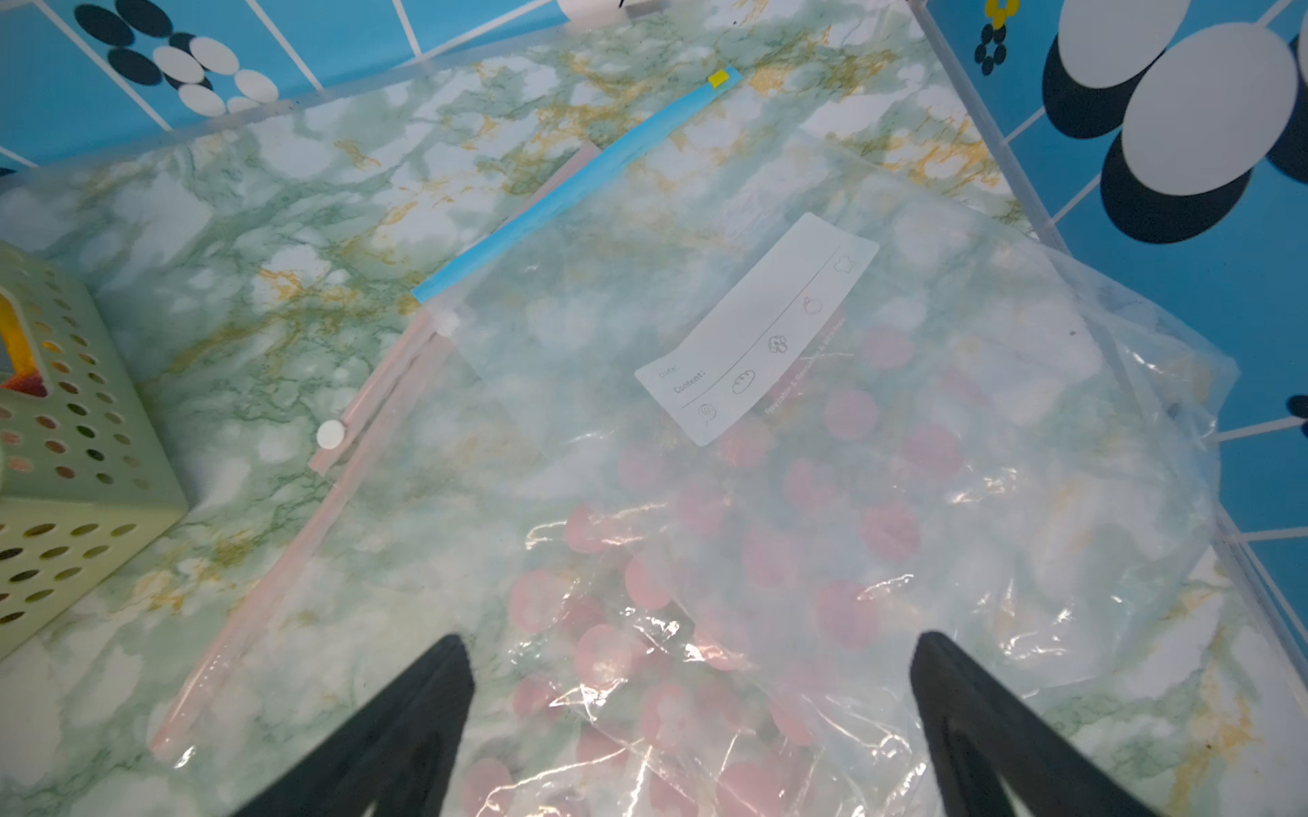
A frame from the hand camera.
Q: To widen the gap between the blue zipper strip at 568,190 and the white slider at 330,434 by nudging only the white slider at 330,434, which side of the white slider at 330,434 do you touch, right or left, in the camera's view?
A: Right.
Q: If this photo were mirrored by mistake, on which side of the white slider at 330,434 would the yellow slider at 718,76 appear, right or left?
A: Left.
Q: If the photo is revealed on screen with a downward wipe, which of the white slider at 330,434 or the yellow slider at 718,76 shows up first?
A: The yellow slider.
